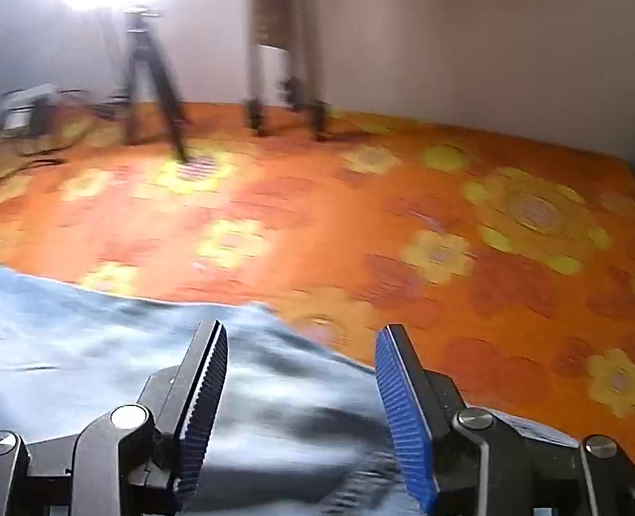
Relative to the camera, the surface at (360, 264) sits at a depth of 404 millimeters.
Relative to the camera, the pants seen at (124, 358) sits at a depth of 328 millimeters.
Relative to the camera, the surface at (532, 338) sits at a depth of 333 millimeters.
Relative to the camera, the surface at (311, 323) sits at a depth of 357 millimeters.
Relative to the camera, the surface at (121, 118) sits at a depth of 655 millimeters.
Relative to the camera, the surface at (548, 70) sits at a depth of 480 millimeters.
